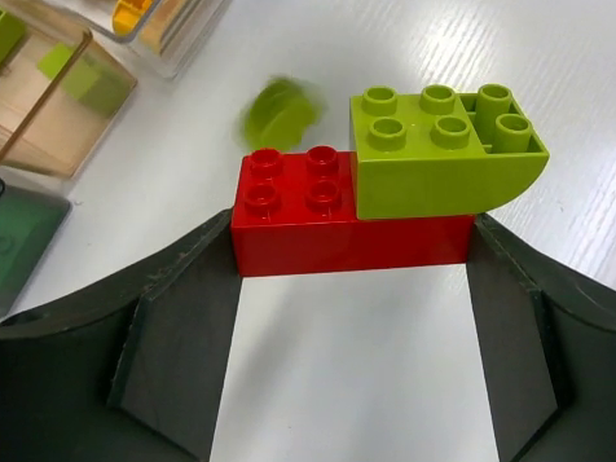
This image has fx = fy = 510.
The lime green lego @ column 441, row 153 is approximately 0.046 m in width.
